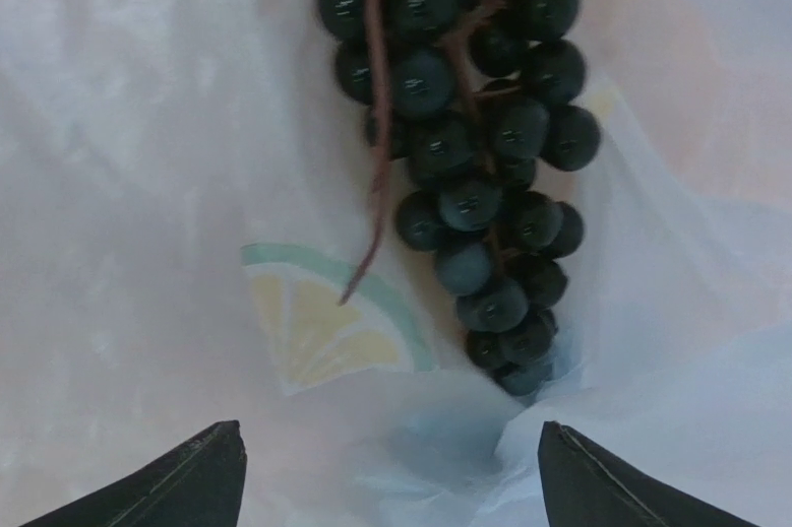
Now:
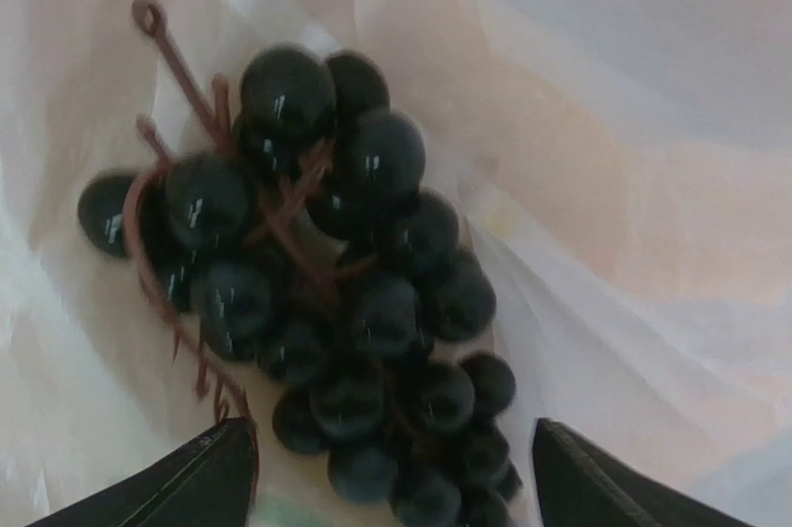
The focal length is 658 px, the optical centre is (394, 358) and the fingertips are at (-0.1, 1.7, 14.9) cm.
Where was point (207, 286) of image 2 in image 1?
[404, 68]
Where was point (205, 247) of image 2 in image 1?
[417, 31]
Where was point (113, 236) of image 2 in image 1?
[344, 8]
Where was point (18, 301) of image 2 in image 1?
[230, 57]
